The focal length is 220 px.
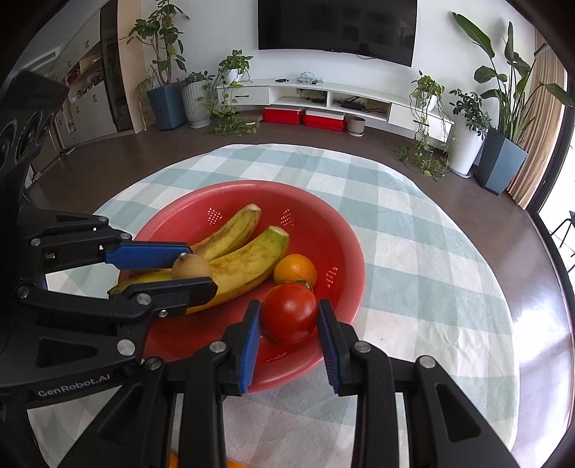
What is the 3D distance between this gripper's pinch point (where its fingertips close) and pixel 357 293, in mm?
46

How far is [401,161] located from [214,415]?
1.793 metres

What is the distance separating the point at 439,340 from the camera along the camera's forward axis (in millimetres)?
162

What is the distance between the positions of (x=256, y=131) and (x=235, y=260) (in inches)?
72.86

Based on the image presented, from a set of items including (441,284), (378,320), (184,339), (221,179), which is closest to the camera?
(184,339)

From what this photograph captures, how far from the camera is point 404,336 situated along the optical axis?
16.9 cm

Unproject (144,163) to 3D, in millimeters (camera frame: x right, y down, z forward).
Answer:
(-1210, -723, 1463)

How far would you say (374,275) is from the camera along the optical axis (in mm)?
213

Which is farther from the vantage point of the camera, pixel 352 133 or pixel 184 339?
pixel 352 133

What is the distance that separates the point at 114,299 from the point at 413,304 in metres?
0.234

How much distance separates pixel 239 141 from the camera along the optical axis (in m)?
1.559

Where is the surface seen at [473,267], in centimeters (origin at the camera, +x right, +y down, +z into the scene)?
(24.7, 2.4, 21.8)

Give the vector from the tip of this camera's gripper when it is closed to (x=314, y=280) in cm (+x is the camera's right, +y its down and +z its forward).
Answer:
(2.1, -1.0, 5.6)

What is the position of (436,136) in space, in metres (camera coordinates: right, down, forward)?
(1.157, -0.883, 1.276)

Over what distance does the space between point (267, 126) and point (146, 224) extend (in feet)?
6.337

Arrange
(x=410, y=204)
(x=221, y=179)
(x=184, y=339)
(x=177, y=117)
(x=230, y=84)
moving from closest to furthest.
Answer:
(x=184, y=339) < (x=410, y=204) < (x=221, y=179) < (x=230, y=84) < (x=177, y=117)

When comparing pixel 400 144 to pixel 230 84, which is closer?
pixel 230 84

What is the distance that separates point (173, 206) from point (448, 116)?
6.505ft

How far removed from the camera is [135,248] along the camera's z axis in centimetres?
11.0

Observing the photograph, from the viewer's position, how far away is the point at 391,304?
19.1 cm

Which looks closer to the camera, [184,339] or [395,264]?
[184,339]

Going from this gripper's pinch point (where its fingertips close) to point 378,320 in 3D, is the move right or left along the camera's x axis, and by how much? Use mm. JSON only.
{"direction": "right", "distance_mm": 80}

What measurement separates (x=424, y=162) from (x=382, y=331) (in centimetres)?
165.2

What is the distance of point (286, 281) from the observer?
0.180 meters

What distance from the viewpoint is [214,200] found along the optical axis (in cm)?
21.5

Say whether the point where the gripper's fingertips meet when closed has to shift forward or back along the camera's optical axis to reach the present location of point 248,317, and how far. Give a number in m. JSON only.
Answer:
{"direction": "back", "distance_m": 0.029}

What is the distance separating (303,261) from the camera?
184 mm
